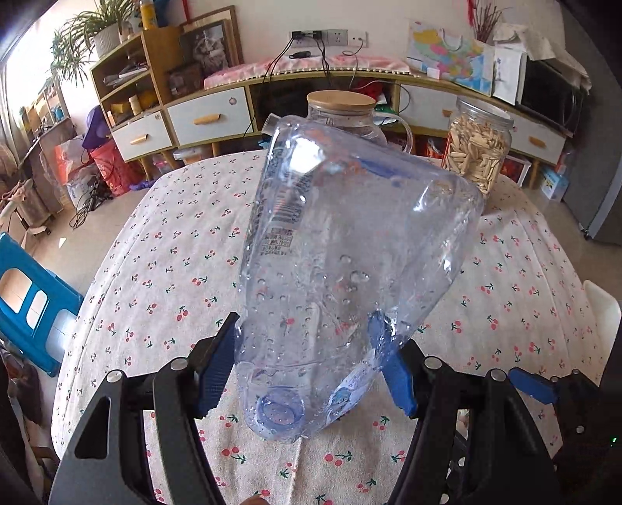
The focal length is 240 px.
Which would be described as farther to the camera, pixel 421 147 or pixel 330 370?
pixel 421 147

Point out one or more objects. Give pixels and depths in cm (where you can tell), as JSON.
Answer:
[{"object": "empty clear plastic bottle", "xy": [350, 264]}, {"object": "blue stool", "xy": [31, 307]}, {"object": "cherry-print tablecloth", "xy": [175, 264], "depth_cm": 26.2}]

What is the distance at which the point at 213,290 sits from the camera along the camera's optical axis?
0.764ft

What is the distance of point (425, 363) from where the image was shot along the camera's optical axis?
0.235 ft

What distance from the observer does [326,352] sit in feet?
0.279

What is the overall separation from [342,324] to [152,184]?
54.92 inches

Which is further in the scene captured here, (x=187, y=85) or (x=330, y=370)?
(x=187, y=85)

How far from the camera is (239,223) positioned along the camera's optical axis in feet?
0.963

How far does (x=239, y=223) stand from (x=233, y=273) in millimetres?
78

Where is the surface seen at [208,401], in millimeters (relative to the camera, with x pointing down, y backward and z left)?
(49, -65, 33)

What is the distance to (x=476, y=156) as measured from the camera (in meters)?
0.227

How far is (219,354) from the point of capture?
8.1 centimetres

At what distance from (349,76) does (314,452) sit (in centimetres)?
94.3

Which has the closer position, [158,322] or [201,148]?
[158,322]

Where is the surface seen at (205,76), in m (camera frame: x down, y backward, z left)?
(-0.871, -0.831, 0.487)

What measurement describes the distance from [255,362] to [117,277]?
296 mm

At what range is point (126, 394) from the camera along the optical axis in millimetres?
53

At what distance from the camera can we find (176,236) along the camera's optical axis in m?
0.295
